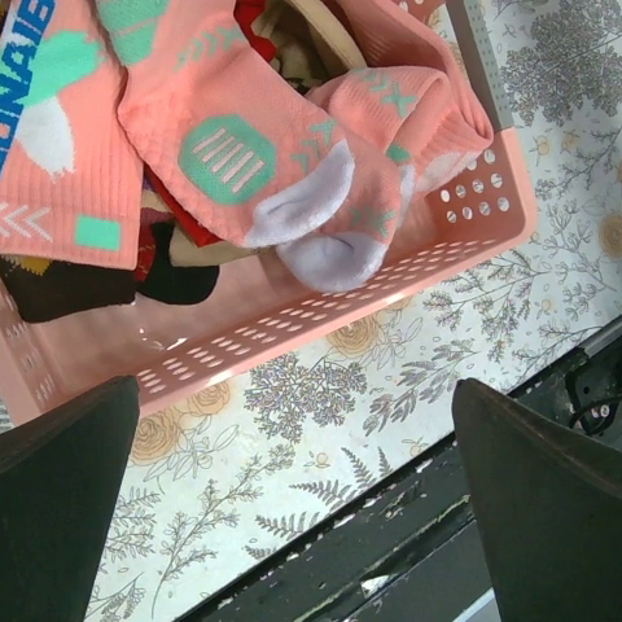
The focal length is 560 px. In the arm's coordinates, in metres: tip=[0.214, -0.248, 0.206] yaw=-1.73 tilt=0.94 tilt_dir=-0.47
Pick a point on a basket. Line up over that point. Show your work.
Basket: at (182, 346)
Where the gripper would land: (175, 350)
Offset right in the picture ~ 0.005 m
Offset up in the picture ~ 0.002 m
Picture right, in the arm's axes = (cos(yaw), sin(yaw)) = (cos(-1.73), sin(-1.73)) = (-0.159, -0.987)
Picture up, in the arm's axes = (-sin(yaw), cos(yaw)) = (0.987, -0.159)
Move = offset right * picture right + offset up * picture up = 0.005 * (-0.159, -0.987) + 0.002 * (0.987, -0.159) = (0.001, -0.005) m
Target = tip + move = (0.214, -0.248) + (0.001, -0.005) = (0.215, -0.253) m
Distance to move = sqrt(0.001**2 + (-0.005)**2) = 0.005 m
Lined up to begin with (within 0.02 m)? 0.005 < 0.02, so yes
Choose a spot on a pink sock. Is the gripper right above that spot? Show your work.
Pink sock: at (52, 165)
Where the gripper would land: (175, 350)
Offset right in the picture ~ -0.065 m
Offset up in the picture ~ 0.089 m
Picture right, in the arm's axes = (cos(yaw), sin(yaw)) = (cos(-1.73), sin(-1.73)) = (-0.159, -0.987)
Picture up, in the arm's axes = (-sin(yaw), cos(yaw)) = (0.987, -0.159)
Move = offset right * picture right + offset up * picture up = -0.065 * (-0.159, -0.987) + 0.089 * (0.987, -0.159) = (0.098, 0.050) m
Target = tip + move = (0.214, -0.248) + (0.098, 0.050) = (0.312, -0.198) m
Distance to move = sqrt(0.098**2 + 0.050**2) = 0.110 m
Lined up (within 0.02 m)? 0.110 >= 0.02, so no
